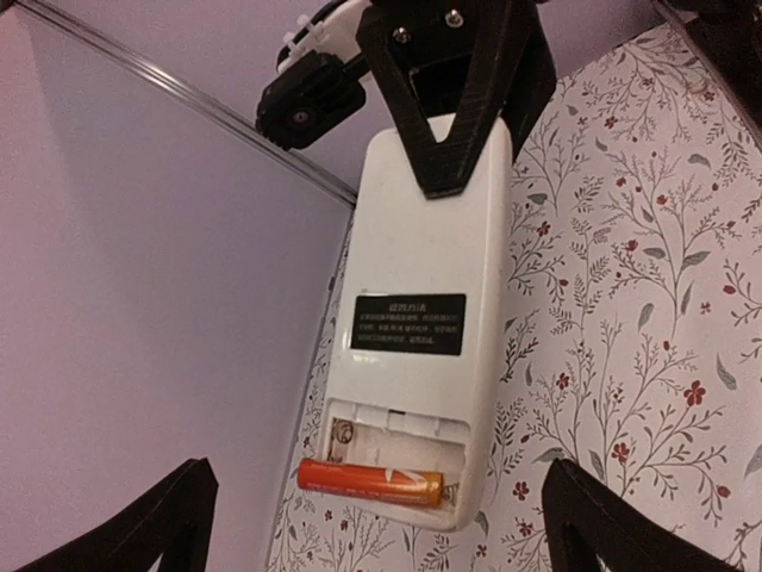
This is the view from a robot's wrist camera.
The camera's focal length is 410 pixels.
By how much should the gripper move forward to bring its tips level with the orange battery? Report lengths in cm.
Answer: 0.8cm.
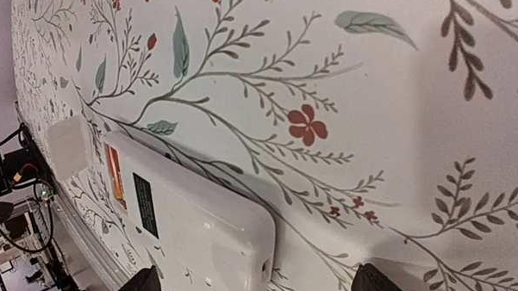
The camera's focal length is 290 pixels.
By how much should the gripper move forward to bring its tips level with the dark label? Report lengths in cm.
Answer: 5.6cm.
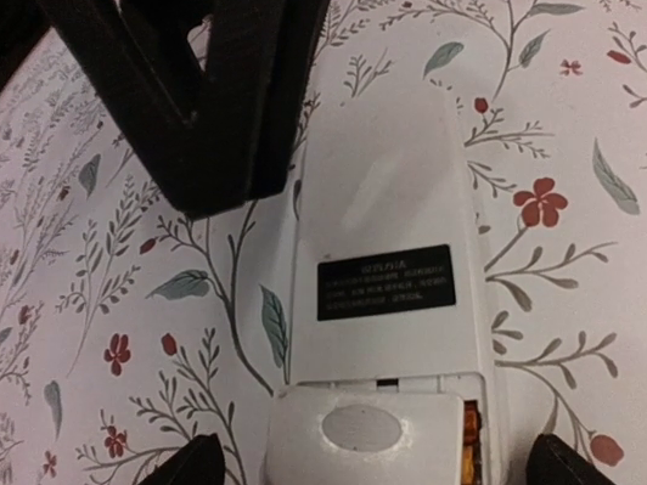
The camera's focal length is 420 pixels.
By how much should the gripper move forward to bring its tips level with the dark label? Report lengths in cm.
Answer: 3.2cm.
